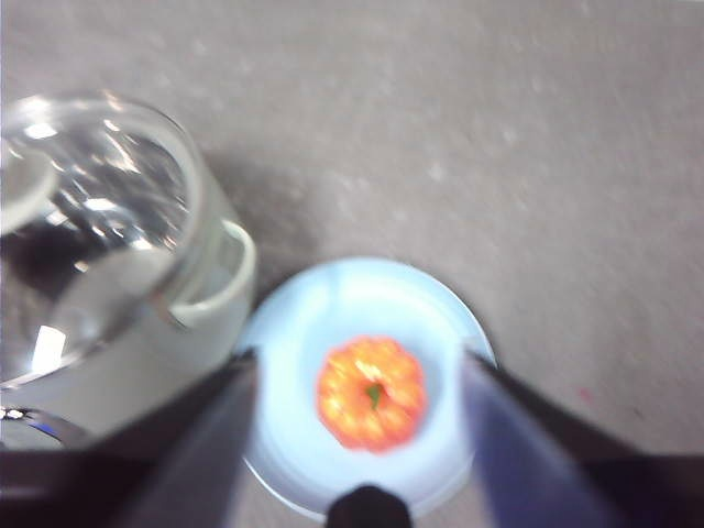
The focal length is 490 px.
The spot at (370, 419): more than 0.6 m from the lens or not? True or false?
false

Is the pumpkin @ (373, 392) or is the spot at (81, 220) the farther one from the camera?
The spot at (81, 220), by depth.

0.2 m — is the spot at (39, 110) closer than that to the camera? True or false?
false

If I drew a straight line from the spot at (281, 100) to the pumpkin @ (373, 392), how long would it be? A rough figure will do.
Around 0.38 m, point to point.

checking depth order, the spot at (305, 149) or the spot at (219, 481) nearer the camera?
The spot at (219, 481) is nearer.

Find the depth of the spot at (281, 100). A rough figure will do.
I'd estimate 0.58 m.

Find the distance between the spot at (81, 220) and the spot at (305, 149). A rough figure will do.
I get 0.23 m.

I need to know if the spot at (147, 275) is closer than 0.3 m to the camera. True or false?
false

